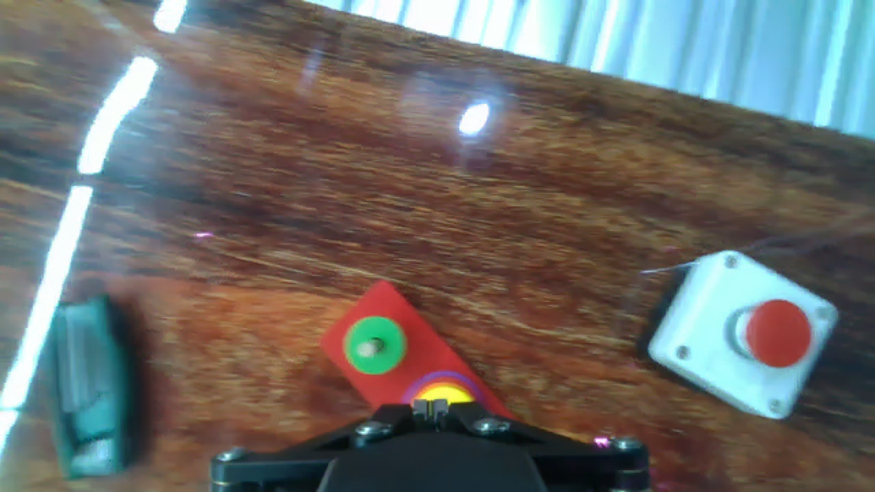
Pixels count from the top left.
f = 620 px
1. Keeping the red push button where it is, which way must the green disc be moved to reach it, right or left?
Right.
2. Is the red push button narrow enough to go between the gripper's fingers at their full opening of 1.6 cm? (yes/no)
No.
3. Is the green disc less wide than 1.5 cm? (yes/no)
No.
